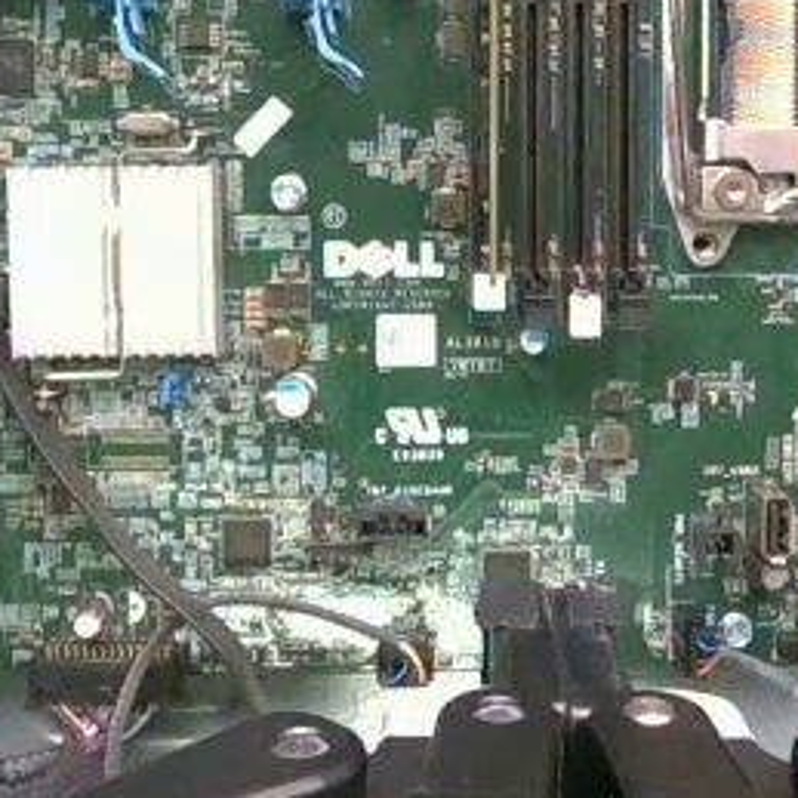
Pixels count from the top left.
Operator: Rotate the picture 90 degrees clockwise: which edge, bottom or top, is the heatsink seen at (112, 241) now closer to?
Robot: Top.
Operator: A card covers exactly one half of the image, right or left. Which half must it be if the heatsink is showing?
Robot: Right.
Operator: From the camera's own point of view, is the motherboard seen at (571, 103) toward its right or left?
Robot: Right.
